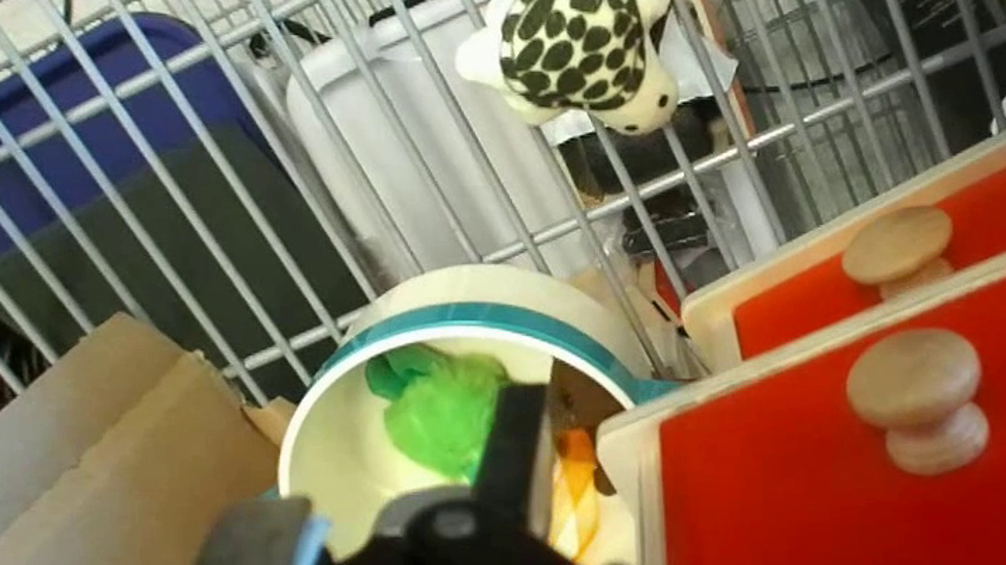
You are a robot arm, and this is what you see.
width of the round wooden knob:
23 mm
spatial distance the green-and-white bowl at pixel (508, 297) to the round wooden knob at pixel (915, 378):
160 mm
